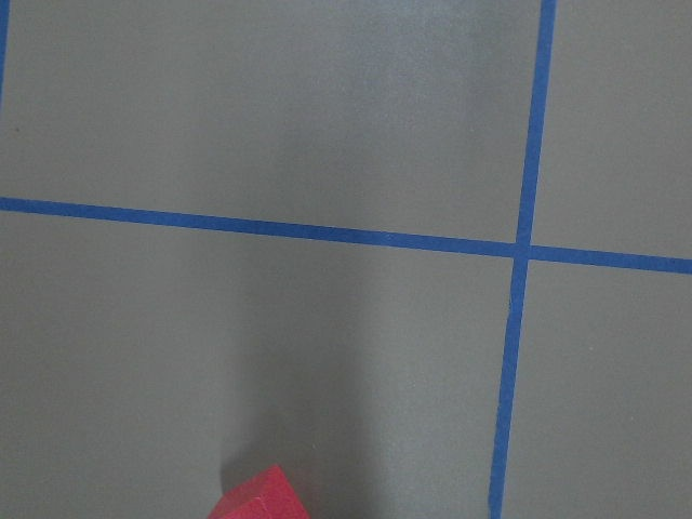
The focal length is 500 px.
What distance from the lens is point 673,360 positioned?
347 mm

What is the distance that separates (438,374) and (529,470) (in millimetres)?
94

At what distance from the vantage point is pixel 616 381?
351 mm

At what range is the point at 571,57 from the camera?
346 millimetres

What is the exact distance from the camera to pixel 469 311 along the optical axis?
0.358m

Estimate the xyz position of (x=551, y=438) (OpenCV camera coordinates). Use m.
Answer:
(0.147, 0.129, 0.355)

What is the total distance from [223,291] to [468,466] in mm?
220

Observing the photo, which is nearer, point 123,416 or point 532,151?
point 532,151

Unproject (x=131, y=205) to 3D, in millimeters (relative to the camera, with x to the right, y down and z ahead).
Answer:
(-162, -39, 376)

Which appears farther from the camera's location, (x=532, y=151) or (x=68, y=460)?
(x=68, y=460)

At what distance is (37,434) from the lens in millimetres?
387

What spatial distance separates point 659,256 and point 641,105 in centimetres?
10.5

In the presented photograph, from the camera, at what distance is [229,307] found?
37.2cm

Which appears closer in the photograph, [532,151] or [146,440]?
[532,151]

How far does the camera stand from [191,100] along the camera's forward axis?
370 millimetres

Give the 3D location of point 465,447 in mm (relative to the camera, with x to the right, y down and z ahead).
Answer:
(86, 137, 360)

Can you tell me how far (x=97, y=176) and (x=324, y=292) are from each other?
7.61 inches

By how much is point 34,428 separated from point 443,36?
1.406 feet

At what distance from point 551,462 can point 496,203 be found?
0.189m

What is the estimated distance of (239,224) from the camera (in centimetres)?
37.0

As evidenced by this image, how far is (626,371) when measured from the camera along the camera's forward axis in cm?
35.0
